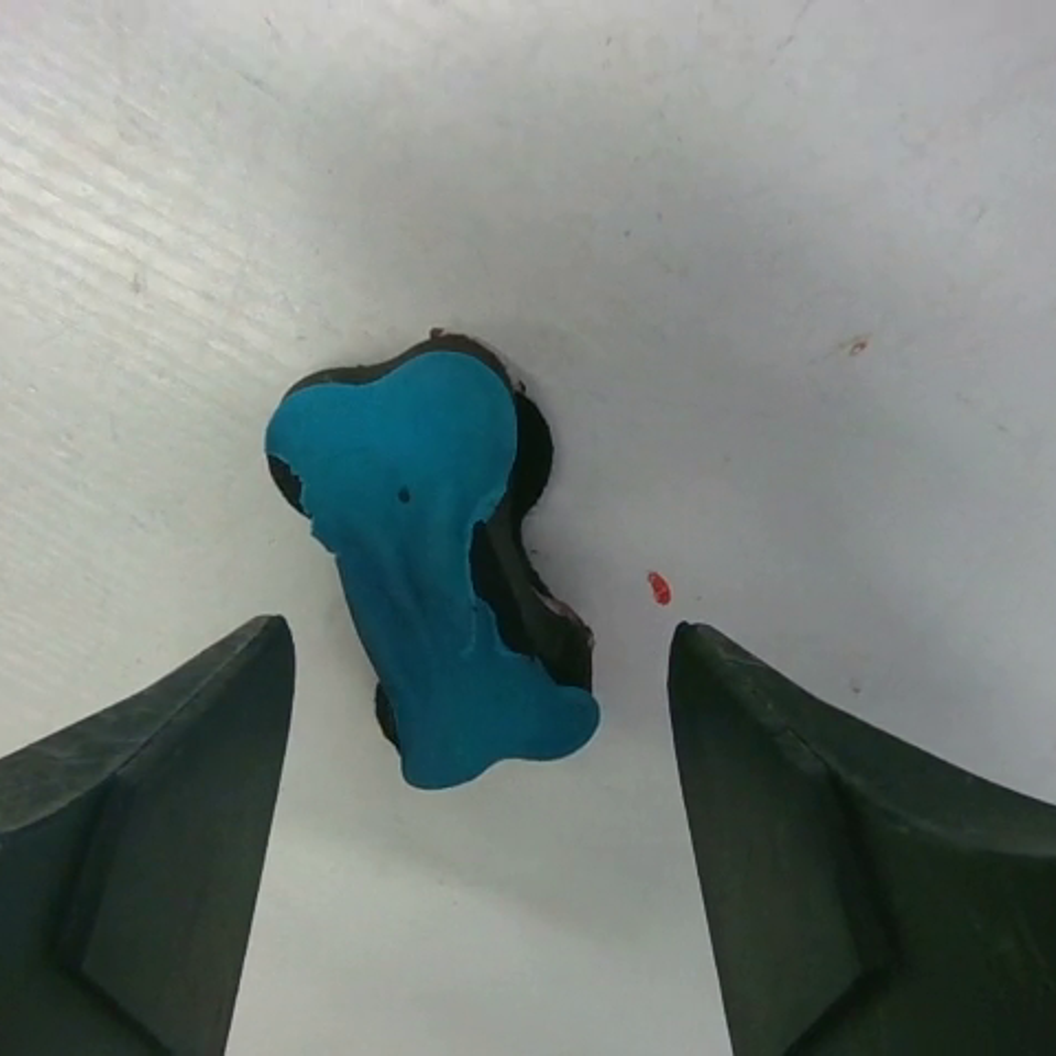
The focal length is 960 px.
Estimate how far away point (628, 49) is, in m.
0.137
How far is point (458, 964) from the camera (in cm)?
21.4
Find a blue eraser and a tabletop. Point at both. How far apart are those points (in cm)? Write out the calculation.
Blue eraser: at (434, 562), depth ≈ 14.4 cm
Tabletop: at (1002, 265), depth ≈ 15.0 cm
Difference across the image ≈ 10.1 cm
Depth difference = 15.0 - 14.4 = 0.6 cm
Total distance = sqrt(difference across the image^2 + depth difference^2) = sqrt(10.1^2 + 0.6^2) = 10.1 cm
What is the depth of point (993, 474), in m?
0.165
